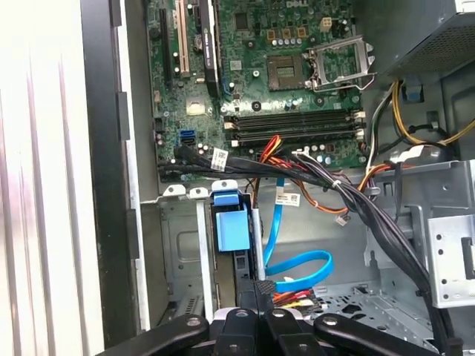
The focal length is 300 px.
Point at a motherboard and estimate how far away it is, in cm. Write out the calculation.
Position in the image: (233, 67)
Endpoints: (152, 84), (347, 84)
Size in the image = 347 − 152 = 195 px
Real size ≈ 22.8 cm
Depth = focal length × real size ÷ size in the image = 300 × 22.8 ÷ 195 = 35.1 cm
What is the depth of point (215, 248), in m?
0.20
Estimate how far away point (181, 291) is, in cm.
34.7
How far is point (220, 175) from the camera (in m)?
0.28
